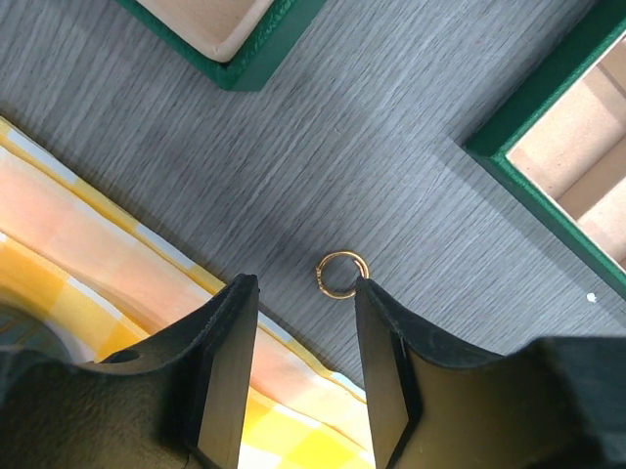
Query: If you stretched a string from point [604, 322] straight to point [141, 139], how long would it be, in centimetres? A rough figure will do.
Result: My estimate is 21 centimetres.
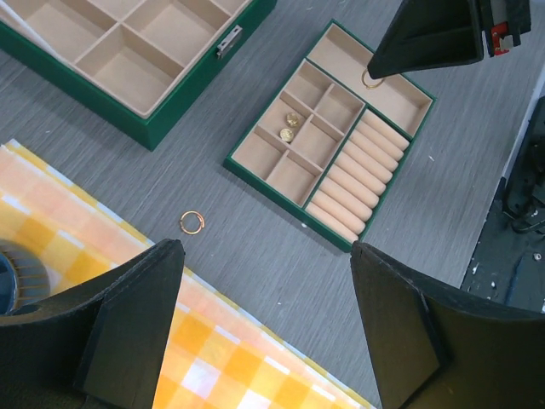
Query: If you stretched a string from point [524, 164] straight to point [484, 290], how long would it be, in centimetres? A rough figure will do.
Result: My estimate is 18 centimetres.
